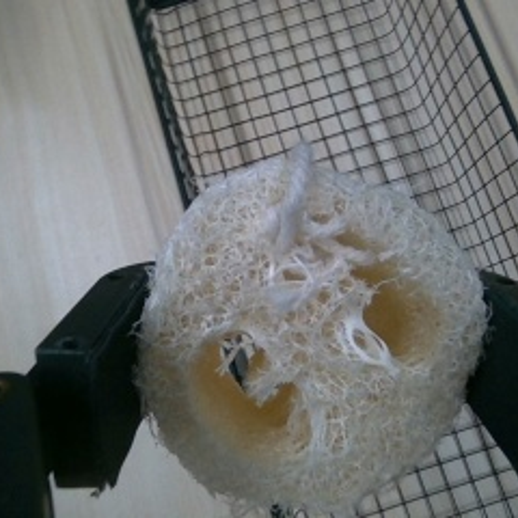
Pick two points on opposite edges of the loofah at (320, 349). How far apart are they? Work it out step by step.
True span ≈ 5.0 cm
Edges: (156, 267), (453, 415)
Span in the image = √((453 - 156)² + (415 - 267)²) = 332 px
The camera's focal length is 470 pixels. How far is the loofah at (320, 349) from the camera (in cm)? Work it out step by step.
Distance from the camera = focal length × true span / span in the image = 470 × 5.0 / 332 = 7.1 cm
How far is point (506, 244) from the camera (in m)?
0.268
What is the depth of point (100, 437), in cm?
6.7
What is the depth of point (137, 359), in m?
0.076
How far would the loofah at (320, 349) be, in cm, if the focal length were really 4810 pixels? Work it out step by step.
Distance from the camera = focal length × true span / span in the image = 4810 × 5.0 / 332 = 72.4 cm
